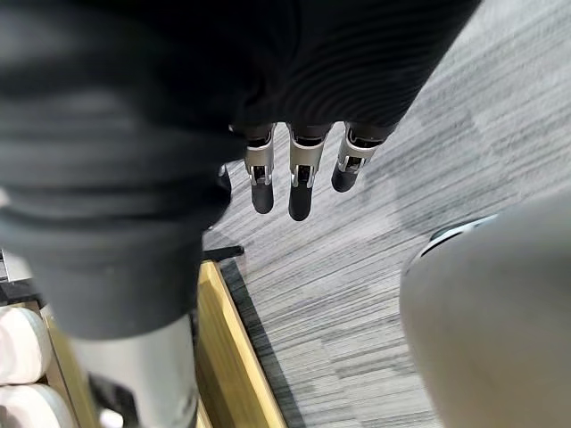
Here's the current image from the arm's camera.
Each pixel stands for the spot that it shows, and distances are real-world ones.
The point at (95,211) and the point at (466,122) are 554 millimetres apart.
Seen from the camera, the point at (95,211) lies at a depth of 44 millimetres.
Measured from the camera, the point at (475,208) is 448 millimetres away.
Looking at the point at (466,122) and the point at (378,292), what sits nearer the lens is the point at (466,122).
